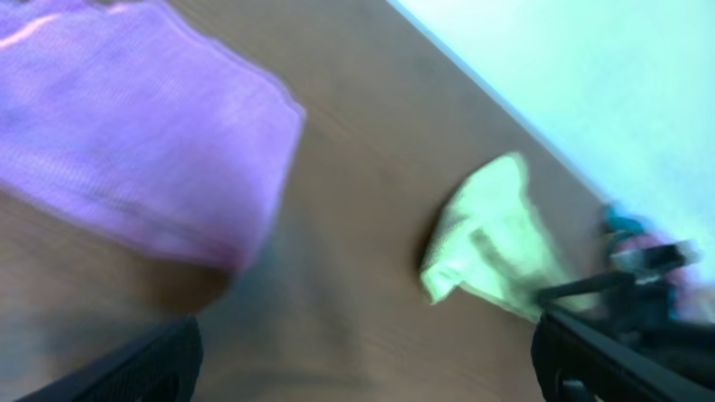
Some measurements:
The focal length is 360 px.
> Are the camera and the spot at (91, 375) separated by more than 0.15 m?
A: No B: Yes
A
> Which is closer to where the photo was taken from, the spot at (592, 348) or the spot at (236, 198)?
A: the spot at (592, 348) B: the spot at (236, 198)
A
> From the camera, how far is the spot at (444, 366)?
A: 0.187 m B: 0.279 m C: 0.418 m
B
